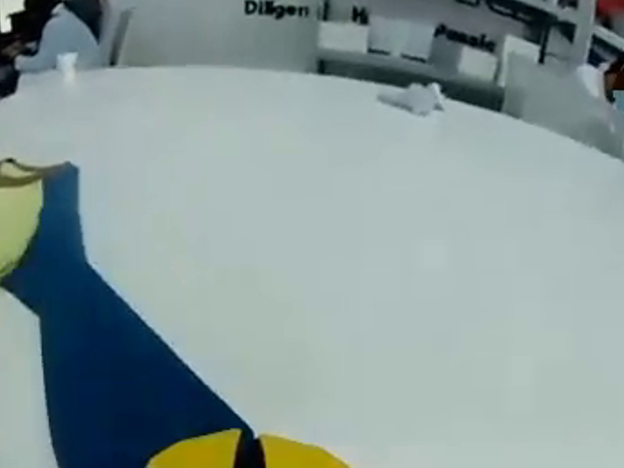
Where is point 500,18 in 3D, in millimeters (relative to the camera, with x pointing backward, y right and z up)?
(-2087, 1348, 1445)

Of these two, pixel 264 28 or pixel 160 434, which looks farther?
pixel 264 28

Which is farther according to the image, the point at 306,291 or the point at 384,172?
the point at 384,172

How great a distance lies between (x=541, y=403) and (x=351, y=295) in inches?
6.36

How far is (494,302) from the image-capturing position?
287 mm

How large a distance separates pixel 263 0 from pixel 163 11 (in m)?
0.700

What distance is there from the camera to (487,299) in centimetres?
29.0

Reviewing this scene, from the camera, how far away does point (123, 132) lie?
51.4 centimetres

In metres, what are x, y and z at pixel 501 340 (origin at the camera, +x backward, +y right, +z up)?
(-0.253, 0.144, -0.075)

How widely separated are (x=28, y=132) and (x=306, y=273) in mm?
582

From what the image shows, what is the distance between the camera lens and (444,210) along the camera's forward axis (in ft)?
1.329

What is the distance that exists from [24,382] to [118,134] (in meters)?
0.432

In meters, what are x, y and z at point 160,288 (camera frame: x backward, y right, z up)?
(-0.256, -0.107, -0.039)

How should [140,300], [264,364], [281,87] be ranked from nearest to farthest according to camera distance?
[264,364] < [140,300] < [281,87]

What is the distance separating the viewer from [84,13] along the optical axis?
6.394 feet

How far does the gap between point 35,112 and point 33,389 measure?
72.1cm

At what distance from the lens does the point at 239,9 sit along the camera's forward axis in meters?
2.329

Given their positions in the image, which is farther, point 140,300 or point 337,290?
point 337,290

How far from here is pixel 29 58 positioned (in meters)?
1.600

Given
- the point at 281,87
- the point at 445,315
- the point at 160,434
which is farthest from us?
the point at 281,87

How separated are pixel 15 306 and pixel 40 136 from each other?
43.3 cm

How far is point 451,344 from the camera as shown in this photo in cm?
24.6

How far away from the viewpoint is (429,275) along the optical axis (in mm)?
306
